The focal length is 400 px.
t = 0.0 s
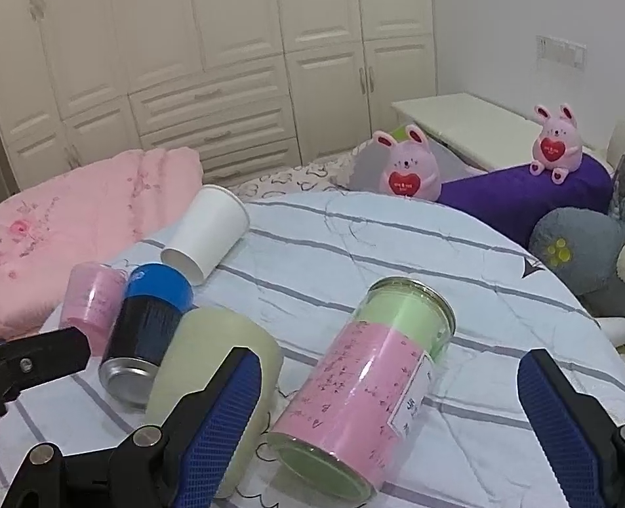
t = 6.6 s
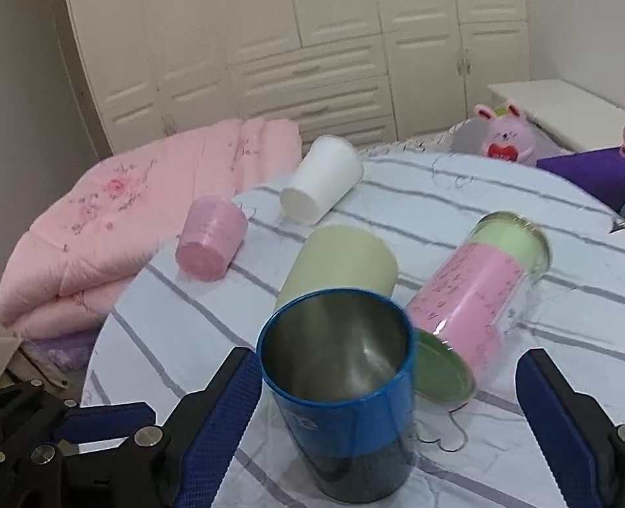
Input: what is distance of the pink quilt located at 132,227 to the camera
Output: about 0.944 m
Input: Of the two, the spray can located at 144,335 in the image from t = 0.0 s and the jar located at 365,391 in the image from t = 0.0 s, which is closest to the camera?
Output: the jar
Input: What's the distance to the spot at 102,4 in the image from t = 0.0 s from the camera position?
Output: about 1.432 m
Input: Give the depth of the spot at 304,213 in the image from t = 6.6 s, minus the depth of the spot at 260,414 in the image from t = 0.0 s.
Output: 0.204 m
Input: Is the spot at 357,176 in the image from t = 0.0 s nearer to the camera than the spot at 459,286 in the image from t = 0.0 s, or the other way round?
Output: the spot at 459,286 in the image from t = 0.0 s
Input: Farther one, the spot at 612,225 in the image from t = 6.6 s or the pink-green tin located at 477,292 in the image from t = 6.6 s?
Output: the spot at 612,225 in the image from t = 6.6 s
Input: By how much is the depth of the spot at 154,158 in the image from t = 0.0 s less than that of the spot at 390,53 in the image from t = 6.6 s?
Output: 0.369 m
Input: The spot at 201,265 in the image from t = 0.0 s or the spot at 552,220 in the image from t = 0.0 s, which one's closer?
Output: the spot at 201,265 in the image from t = 0.0 s
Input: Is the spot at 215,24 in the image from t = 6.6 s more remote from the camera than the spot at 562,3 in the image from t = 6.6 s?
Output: yes
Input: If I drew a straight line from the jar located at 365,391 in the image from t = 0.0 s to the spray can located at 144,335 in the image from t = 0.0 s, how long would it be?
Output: about 0.170 m
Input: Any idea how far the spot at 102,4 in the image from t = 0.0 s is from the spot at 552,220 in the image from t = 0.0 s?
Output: about 1.975 m
